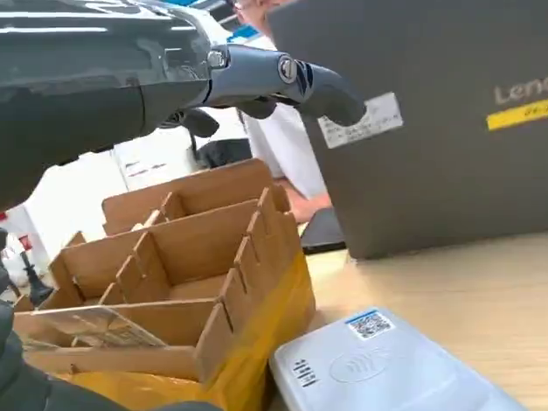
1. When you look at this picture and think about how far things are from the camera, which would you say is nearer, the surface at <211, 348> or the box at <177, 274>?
The surface at <211, 348>, it seems.
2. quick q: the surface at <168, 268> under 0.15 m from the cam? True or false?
False
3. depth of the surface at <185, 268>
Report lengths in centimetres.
Its depth is about 35.9 cm.
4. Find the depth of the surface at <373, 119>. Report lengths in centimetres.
It's roughly 34.1 cm from the lens.
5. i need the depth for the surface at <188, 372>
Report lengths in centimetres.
Roughly 19.1 cm.
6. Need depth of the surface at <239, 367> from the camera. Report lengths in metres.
About 0.219 m from the camera.
